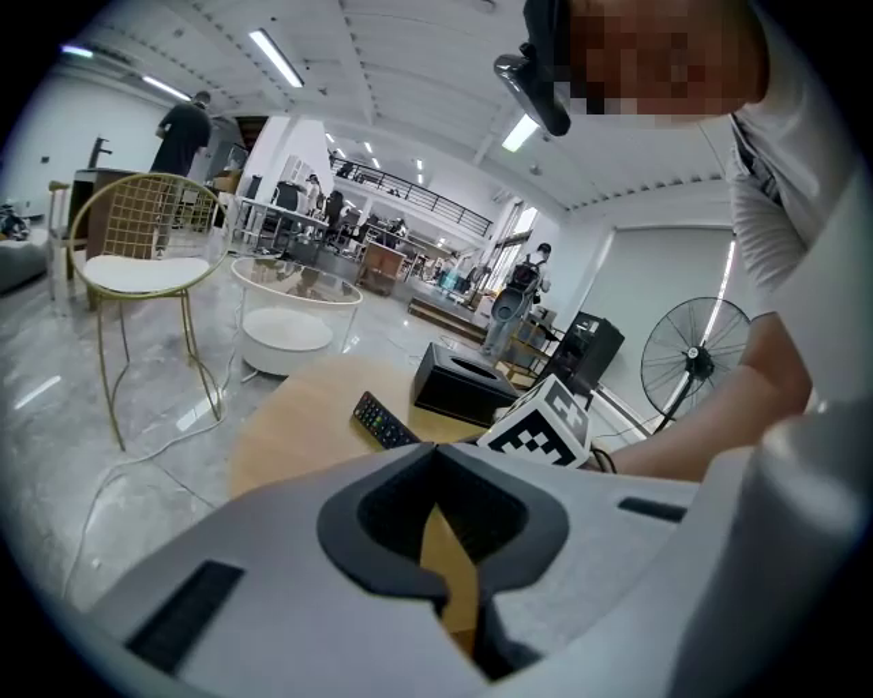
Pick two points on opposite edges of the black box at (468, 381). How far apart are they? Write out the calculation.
True size ≈ 13.4 cm
Opposite edges: (454, 417), (476, 361)
Size in pixels = √((476 - 454)² + (417 - 361)²) = 60 px
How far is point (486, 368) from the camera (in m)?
0.474
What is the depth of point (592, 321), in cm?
169.8
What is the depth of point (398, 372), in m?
0.480
